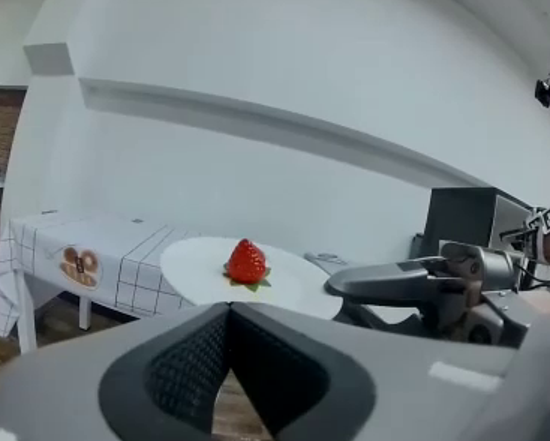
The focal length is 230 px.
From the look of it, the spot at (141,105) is 97.0cm from the camera.
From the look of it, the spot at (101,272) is 45.8cm from the camera.
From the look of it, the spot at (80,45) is 67.5cm from the camera.
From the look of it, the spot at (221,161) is 108.5cm from the camera.
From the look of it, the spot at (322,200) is 120.4cm from the camera.
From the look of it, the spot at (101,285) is 46.2cm from the camera.
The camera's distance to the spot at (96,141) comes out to 94.3cm.
